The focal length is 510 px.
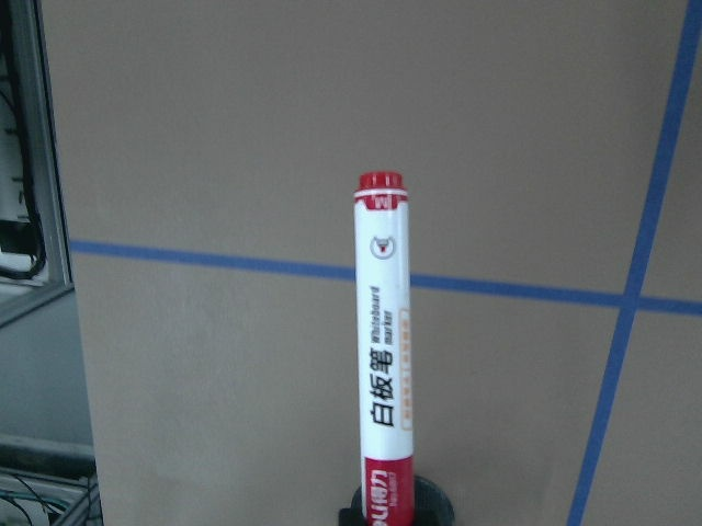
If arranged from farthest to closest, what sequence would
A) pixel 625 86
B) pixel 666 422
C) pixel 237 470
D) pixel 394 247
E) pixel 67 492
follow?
1. pixel 67 492
2. pixel 237 470
3. pixel 666 422
4. pixel 625 86
5. pixel 394 247

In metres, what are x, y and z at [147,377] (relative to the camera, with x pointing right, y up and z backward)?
(-0.165, -0.091, -0.413)

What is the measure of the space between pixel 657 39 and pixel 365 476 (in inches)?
11.63

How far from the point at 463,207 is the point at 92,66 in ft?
0.869

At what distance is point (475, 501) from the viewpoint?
0.405 metres

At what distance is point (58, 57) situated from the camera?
1.122 ft

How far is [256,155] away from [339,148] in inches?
2.25

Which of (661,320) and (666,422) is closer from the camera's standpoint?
(661,320)

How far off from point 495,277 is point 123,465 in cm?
35.8

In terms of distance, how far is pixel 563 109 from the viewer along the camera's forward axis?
305 mm

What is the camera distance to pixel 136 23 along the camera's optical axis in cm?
32.8

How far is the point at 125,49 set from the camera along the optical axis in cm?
33.4

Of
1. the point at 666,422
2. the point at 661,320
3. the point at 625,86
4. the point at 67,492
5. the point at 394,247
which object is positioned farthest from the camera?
the point at 67,492

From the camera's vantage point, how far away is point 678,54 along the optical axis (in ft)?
0.943

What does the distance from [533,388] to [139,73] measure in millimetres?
348

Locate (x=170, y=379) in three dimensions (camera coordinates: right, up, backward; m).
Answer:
(-0.145, -0.092, -0.410)

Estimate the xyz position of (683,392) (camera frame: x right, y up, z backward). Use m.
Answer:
(0.229, -0.088, -0.348)

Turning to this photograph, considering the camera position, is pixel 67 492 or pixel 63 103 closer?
pixel 63 103

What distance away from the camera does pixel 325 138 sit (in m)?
0.333

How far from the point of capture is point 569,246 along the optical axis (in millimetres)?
328

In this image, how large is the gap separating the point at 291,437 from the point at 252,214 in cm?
18.3

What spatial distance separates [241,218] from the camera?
1.175 feet

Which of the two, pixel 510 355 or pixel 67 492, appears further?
pixel 67 492
